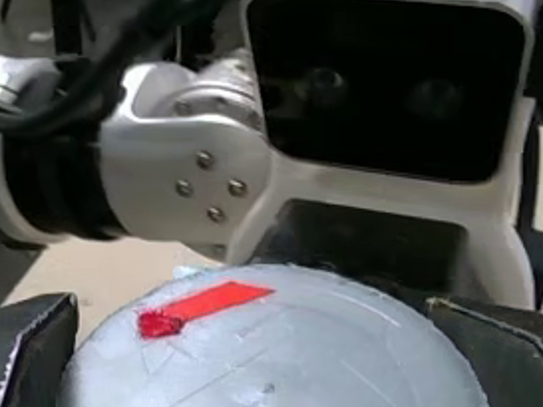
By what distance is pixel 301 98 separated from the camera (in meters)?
0.131

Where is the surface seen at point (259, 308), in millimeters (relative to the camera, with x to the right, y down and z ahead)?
(-1, 12, 91)

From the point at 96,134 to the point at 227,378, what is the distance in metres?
0.166

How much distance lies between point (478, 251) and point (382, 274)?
0.057 feet

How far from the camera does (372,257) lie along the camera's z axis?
0.484 ft

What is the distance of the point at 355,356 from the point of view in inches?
3.35

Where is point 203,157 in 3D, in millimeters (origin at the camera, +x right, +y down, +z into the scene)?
(-20, -13, 223)

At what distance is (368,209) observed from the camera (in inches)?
5.74

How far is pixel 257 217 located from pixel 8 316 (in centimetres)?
7.7

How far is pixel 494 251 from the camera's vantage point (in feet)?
0.472

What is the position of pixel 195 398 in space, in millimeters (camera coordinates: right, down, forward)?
(-8, 20, 78)

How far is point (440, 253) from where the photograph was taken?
0.146m

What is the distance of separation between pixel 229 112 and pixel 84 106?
0.043m

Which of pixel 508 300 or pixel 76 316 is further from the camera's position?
pixel 508 300

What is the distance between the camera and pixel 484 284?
147mm

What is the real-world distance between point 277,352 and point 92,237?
0.187 metres

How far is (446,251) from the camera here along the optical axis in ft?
0.477

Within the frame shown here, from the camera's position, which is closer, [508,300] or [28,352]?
[28,352]

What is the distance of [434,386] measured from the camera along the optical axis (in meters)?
0.082
